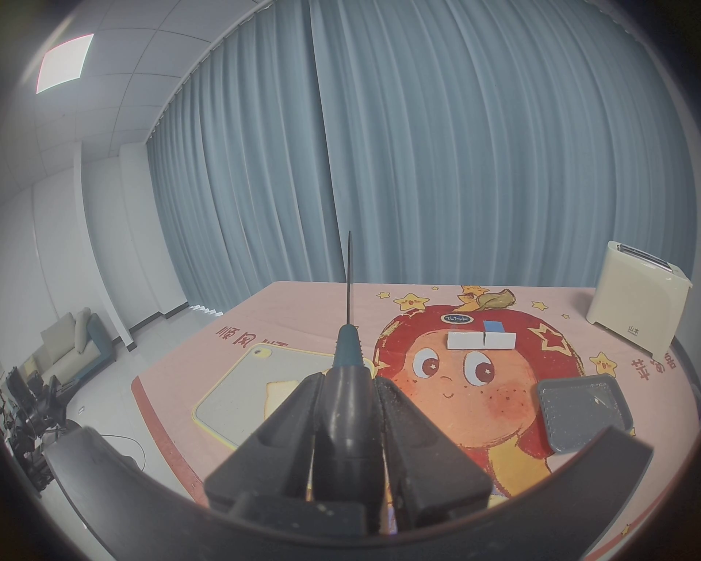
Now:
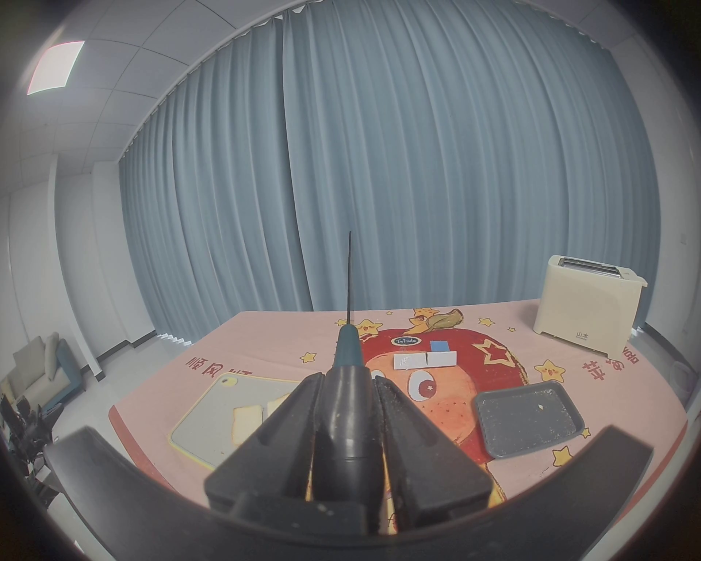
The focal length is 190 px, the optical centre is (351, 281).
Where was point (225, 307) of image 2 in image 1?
[256, 278]
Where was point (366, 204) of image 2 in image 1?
[407, 173]
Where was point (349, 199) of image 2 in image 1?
[389, 167]
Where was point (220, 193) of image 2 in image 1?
[251, 164]
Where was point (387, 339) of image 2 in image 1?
[436, 316]
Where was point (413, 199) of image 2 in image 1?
[458, 169]
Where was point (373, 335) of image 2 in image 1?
[420, 310]
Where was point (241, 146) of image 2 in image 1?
[271, 115]
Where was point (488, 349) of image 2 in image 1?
[544, 335]
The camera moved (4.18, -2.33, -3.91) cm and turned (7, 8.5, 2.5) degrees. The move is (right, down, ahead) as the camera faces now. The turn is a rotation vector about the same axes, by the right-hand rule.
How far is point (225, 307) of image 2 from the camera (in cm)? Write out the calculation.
Same point in image 1: (256, 278)
Lens distortion: too large to triangulate
Estimated depth ≈ 143.3 cm
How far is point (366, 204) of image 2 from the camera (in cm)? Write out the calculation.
Same point in image 1: (407, 173)
Lens distortion: too large to triangulate
Estimated depth ≈ 92.8 cm
